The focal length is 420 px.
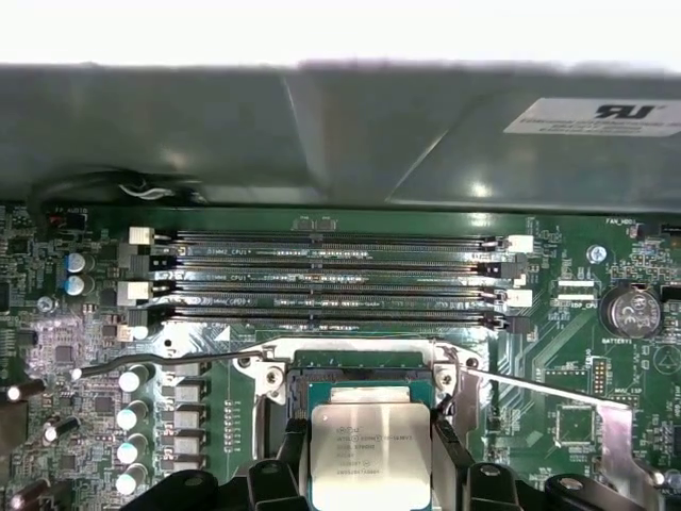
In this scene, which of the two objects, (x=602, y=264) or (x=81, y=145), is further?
(x=602, y=264)

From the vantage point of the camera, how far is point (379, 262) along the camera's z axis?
0.568 feet

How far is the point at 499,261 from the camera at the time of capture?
0.165 meters

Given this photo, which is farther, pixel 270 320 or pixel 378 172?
pixel 270 320

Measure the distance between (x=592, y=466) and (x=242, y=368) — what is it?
15.3 cm

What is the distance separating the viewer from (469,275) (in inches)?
6.79

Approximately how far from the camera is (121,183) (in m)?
0.142

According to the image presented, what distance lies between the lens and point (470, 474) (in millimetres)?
109

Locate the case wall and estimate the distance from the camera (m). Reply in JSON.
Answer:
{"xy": [319, 138], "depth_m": 0.094}

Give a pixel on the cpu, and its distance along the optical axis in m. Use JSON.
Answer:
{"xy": [369, 461], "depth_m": 0.150}

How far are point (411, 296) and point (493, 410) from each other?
60 mm

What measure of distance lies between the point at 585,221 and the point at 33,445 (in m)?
0.249

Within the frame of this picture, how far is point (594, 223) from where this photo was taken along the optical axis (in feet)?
0.578

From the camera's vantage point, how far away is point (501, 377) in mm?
171

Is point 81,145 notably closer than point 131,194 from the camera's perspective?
Yes

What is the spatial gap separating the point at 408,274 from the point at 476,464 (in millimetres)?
78

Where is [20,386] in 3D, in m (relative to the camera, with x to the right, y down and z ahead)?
(-0.124, 0.049, 0.163)

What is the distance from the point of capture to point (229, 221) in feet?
0.565

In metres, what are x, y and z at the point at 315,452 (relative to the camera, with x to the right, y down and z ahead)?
(-0.009, 0.069, 0.150)
